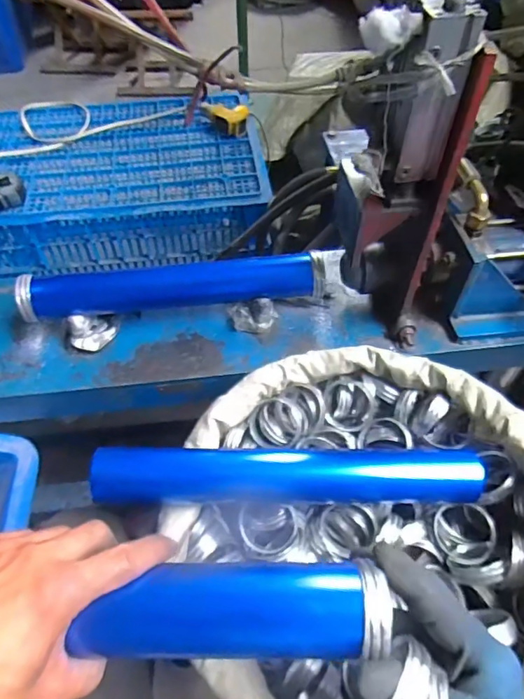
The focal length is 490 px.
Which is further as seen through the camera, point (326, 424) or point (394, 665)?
point (326, 424)

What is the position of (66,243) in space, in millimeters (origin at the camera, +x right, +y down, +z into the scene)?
(-407, -221, 1018)

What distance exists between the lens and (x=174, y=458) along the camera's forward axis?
49.6cm

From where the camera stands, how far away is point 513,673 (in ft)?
0.914

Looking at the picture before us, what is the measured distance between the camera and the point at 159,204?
38.86 inches

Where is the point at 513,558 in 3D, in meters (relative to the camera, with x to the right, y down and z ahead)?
(0.225, 0.187, 0.436)

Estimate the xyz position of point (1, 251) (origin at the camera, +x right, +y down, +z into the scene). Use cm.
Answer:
(-52.6, -19.7, 98.4)

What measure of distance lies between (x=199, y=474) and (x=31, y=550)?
0.829 feet

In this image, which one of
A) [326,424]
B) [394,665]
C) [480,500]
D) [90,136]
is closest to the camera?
[394,665]

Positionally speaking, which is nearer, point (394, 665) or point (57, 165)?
point (394, 665)

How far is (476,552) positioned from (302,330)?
1.009ft

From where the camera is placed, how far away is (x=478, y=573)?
1.467ft

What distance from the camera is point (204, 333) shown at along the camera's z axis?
0.616 metres

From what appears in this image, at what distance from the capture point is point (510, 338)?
614mm

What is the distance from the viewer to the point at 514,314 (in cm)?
62.0

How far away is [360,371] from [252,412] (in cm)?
13.3

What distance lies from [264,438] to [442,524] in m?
0.204

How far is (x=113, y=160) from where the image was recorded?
105.0 centimetres

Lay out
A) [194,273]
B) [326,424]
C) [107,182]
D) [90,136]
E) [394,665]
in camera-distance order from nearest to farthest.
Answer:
[394,665], [326,424], [194,273], [107,182], [90,136]

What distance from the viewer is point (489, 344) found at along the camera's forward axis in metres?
0.607

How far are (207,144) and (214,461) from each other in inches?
31.73

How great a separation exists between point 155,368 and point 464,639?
16.39 inches

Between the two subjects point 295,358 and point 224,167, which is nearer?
point 295,358
